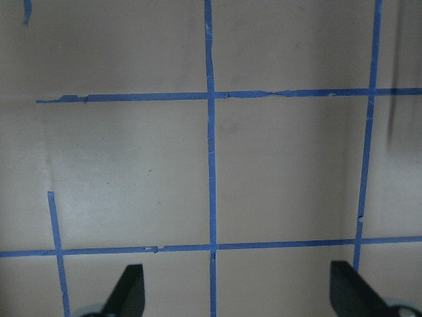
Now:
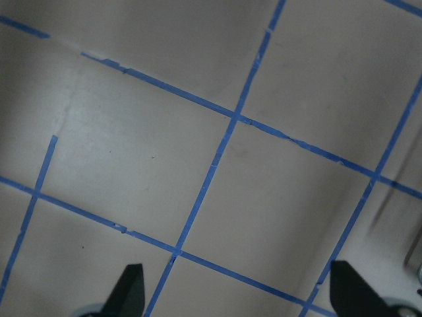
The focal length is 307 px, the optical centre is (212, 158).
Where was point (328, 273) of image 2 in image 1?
[364, 203]
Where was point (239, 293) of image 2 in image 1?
[289, 259]
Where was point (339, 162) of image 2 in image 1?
[330, 95]
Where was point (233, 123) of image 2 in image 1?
[212, 103]
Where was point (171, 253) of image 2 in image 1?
[209, 251]
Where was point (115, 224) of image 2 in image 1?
[145, 248]
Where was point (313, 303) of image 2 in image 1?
[362, 237]
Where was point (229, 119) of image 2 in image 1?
[206, 101]
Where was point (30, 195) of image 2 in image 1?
[54, 256]
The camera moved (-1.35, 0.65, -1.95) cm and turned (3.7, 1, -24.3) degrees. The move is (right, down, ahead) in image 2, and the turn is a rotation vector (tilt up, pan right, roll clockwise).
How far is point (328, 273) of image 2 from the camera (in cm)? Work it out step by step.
Same point in image 1: (364, 203)
Lens distortion: small
Corrected for the turn = (364, 203) rotated by (-3.7, -1, 24.3) degrees = (324, 281)
Shift in y = 281 − 273 = 8 px, too small to triangulate
Estimated depth ≈ 50.4 cm
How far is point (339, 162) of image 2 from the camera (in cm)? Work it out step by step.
Same point in image 1: (330, 95)
Lens distortion: small
Corrected for the turn = (330, 95) rotated by (-3.7, -1, 24.3) degrees = (335, 167)
Shift in y = 167 − 162 = 5 px, too small to triangulate
Estimated depth ≈ 47.7 cm
